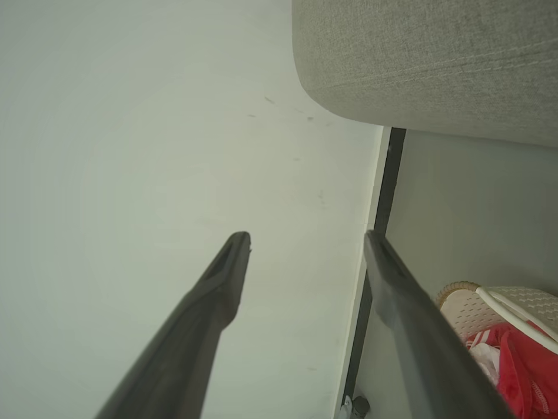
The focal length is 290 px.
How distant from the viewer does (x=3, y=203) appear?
601 mm

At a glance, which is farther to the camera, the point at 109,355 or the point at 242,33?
the point at 109,355

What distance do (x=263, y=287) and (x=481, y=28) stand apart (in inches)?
28.12

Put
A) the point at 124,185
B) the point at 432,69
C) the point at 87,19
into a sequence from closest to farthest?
the point at 432,69 < the point at 87,19 < the point at 124,185

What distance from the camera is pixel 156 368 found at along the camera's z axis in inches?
2.50

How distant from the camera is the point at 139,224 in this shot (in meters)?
0.663

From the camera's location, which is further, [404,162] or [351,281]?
[351,281]

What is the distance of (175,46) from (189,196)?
0.928 ft

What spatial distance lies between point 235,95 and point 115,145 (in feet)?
0.828

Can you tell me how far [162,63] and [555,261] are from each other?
72.8 centimetres

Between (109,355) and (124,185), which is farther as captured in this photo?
(109,355)

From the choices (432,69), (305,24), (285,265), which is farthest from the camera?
(285,265)

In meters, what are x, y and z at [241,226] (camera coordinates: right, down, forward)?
(-0.087, 0.040, 0.699)

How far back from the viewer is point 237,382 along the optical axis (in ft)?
2.879

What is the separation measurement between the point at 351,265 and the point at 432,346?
2.472ft

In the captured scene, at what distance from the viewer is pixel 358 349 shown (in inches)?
35.12

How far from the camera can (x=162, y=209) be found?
0.660 m

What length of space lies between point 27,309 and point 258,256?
0.531m

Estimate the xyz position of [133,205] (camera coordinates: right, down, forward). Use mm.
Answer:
(-304, -8, 648)

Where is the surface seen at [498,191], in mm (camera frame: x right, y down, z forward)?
(373, -33, 439)

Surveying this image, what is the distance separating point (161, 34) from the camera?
0.550m

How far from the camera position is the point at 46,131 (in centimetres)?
57.5

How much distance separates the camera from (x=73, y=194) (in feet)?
2.033
